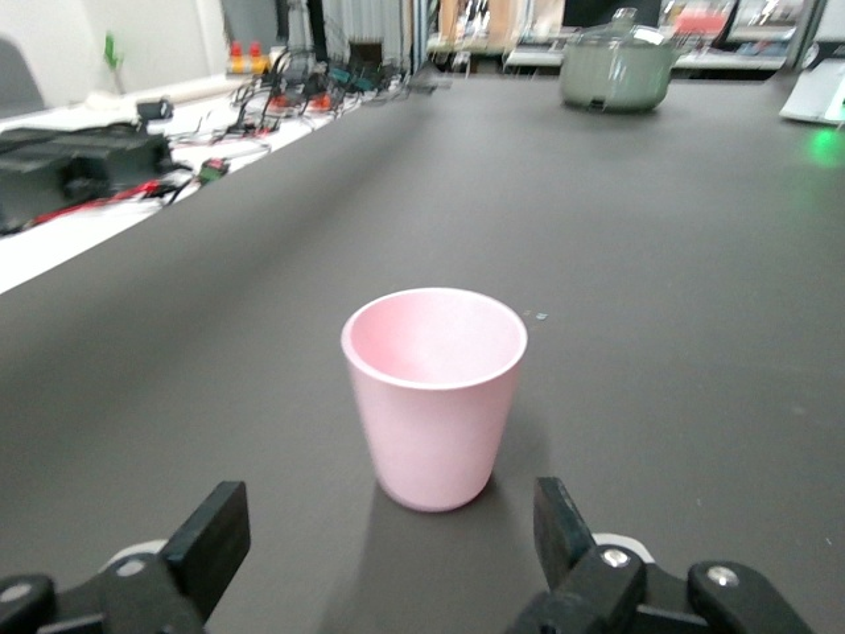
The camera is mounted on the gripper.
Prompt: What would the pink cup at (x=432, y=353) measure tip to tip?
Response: 0.099 metres

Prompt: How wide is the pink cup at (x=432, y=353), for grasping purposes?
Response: 0.068 metres

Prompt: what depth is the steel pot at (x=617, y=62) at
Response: 1.076 metres

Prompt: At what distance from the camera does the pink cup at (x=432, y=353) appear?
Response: 0.252 metres

